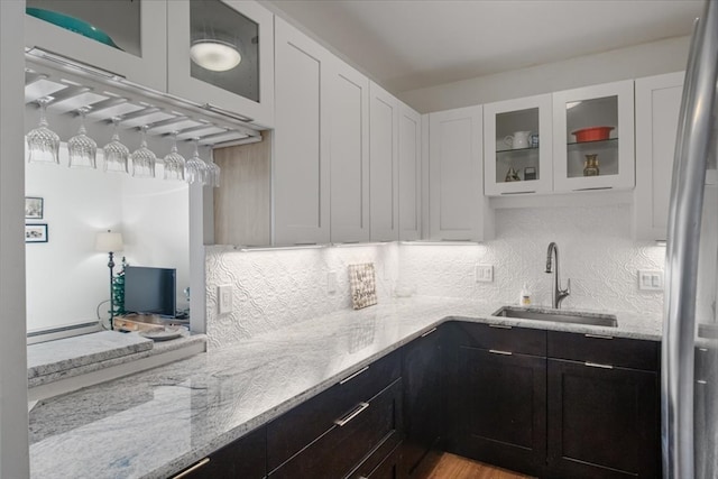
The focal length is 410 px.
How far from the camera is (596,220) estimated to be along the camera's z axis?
8.72ft

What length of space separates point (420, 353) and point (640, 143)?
172 centimetres

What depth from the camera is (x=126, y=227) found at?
3959mm

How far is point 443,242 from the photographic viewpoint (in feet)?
9.83

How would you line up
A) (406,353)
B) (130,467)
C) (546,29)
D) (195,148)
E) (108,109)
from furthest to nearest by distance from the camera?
(546,29), (406,353), (195,148), (108,109), (130,467)

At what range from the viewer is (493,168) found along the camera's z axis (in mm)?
2684

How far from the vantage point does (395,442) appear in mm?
1874

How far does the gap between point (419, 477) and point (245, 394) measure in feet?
4.49

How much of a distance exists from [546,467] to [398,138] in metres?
2.10

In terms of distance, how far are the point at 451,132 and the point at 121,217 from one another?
10.7ft

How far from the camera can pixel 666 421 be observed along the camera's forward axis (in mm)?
510

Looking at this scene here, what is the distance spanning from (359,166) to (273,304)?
859 millimetres

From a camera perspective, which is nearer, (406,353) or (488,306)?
(406,353)

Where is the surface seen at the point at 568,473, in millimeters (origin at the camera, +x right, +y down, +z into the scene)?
(1124, 1259, 2184)

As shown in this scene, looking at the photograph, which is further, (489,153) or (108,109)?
(489,153)

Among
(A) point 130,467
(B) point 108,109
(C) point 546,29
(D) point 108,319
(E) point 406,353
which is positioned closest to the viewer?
(A) point 130,467

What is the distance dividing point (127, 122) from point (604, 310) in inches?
110

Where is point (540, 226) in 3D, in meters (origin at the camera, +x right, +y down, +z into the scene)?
(1.26, -0.09, 2.82)

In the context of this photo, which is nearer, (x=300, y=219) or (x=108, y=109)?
(x=108, y=109)

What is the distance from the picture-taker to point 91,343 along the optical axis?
1.42 m

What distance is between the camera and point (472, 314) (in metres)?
2.50

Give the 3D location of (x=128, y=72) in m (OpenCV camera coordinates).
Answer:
(-0.61, -0.44, 1.08)

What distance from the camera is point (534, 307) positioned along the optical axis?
2.76 meters
